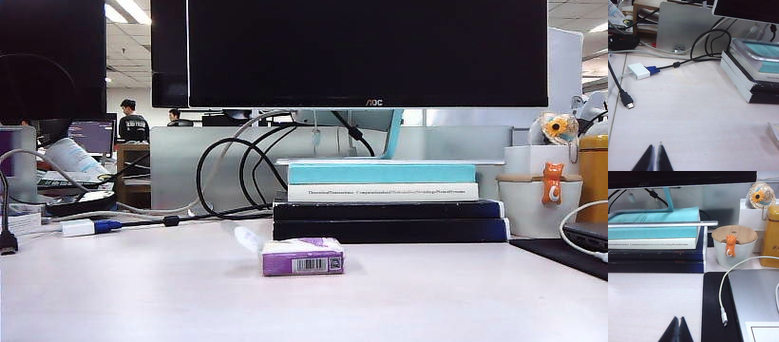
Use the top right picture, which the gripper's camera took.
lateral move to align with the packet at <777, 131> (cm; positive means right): 23.5
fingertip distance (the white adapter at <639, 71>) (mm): 361
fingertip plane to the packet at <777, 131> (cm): 19.6
